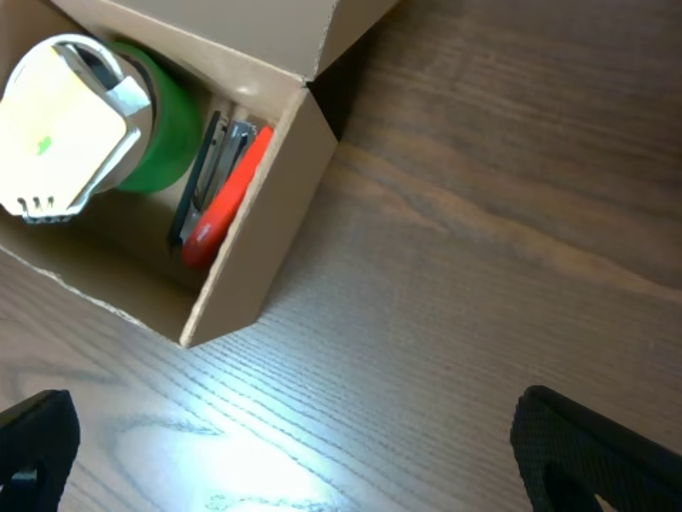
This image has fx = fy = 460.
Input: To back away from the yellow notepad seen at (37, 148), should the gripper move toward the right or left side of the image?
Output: right
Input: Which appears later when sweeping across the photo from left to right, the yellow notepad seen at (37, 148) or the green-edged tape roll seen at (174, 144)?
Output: the green-edged tape roll
